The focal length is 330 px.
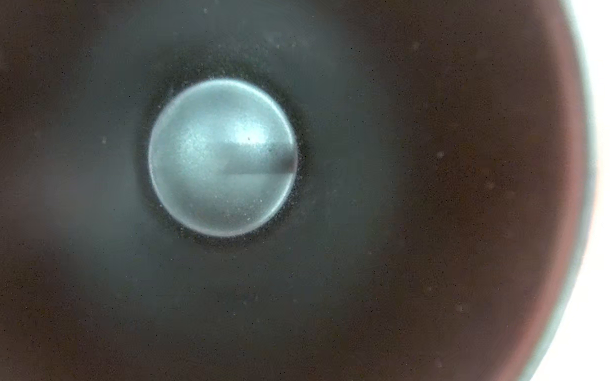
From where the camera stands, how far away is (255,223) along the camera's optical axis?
0.140m

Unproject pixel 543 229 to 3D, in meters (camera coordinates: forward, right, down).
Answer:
(0.065, 0.040, 0.006)

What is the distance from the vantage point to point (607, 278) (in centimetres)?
19.0

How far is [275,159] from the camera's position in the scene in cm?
14.1

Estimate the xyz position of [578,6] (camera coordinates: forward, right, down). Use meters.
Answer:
(0.184, 0.125, -0.081)

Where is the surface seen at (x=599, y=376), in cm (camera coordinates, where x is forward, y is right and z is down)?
(19.2, 14.2, 8.7)

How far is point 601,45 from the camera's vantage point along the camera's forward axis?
0.187 m

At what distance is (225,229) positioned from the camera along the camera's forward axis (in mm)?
137

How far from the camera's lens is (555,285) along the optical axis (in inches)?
2.42

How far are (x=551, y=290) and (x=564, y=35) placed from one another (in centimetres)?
3.9

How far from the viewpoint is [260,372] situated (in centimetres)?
7.9

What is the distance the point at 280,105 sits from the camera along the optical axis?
138 mm

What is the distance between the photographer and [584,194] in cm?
6.3

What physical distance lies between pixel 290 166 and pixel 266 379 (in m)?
0.082

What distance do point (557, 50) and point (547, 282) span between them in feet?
0.118
